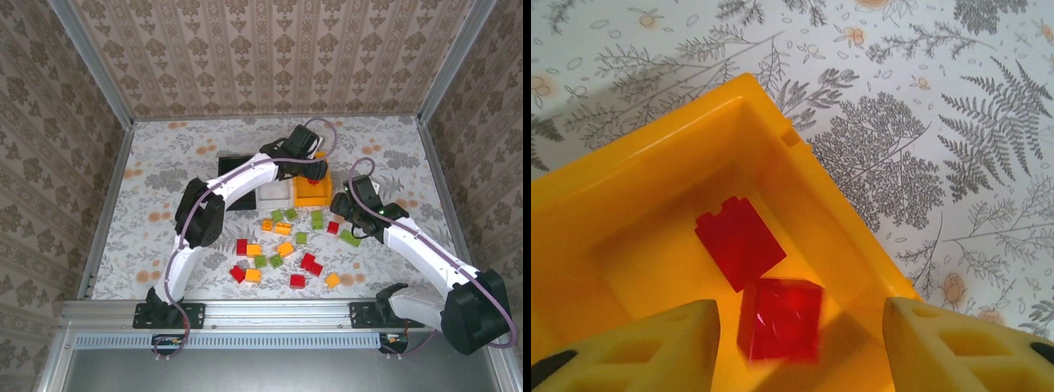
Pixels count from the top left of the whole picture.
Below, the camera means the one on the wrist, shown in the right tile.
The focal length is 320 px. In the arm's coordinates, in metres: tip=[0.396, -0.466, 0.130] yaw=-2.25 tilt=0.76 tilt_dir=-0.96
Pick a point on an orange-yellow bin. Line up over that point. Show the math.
Orange-yellow bin: at (653, 163)
Spot straight below the gripper: (756, 298)
Gap right in the image ≈ -0.052 m
Gap up in the image ≈ 0.057 m
Image right, in the arm's axes = (cos(yaw), sin(yaw)) = (cos(-2.25), sin(-2.25)) = (-0.628, -0.778)
Image up, in the arm's axes = (-sin(yaw), cos(yaw)) = (0.778, -0.628)
Move = gap right × image right + gap up × image up = -0.052 × (-0.628, -0.778) + 0.057 × (0.778, -0.628) = (0.077, 0.005) m
New position = tip + move = (0.396, -0.466) + (0.077, 0.005) = (0.473, -0.461) m
Distance to move = √(0.077² + 0.005²) = 0.077 m
Already lined up (within 0.02 m)? 0.077 ≥ 0.02, so no
